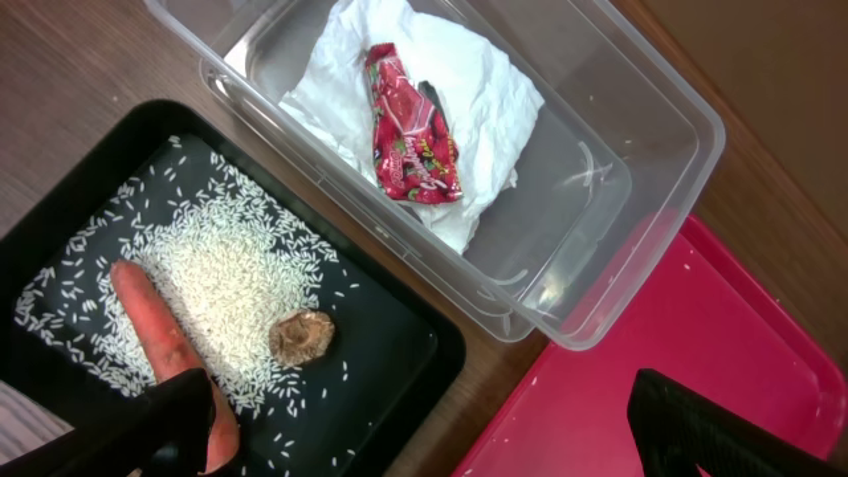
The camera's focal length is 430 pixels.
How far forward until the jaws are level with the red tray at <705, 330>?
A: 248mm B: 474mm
A
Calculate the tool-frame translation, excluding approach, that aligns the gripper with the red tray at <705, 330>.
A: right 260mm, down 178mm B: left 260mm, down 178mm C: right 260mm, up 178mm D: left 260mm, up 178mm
A
